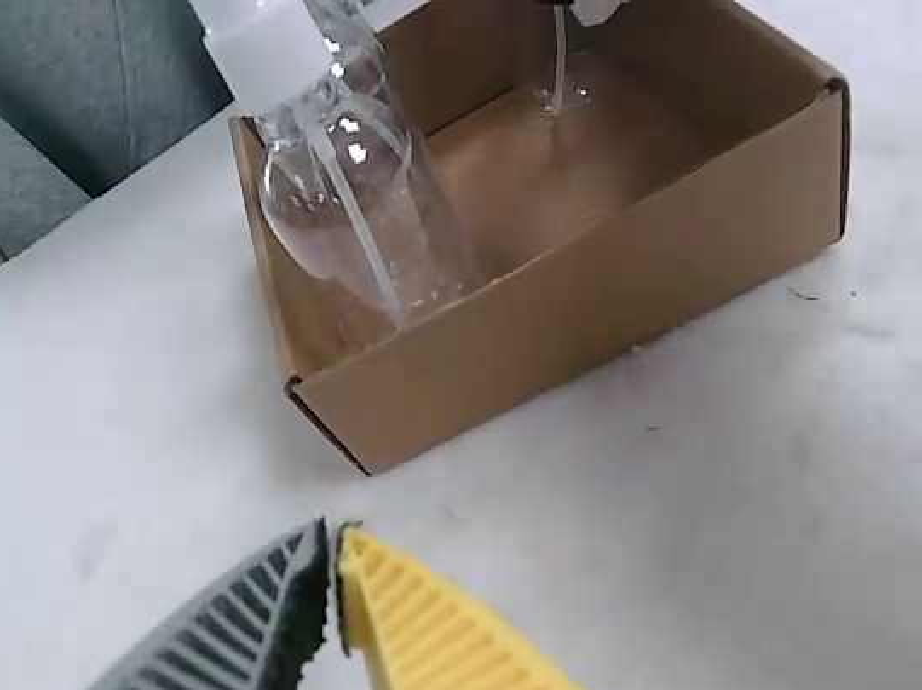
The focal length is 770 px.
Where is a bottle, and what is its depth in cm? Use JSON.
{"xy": [351, 196], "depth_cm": 19.9}
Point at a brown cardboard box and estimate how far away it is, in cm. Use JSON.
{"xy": [680, 188], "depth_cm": 20.0}
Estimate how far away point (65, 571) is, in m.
0.29
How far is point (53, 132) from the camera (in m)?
0.47
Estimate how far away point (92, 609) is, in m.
0.27
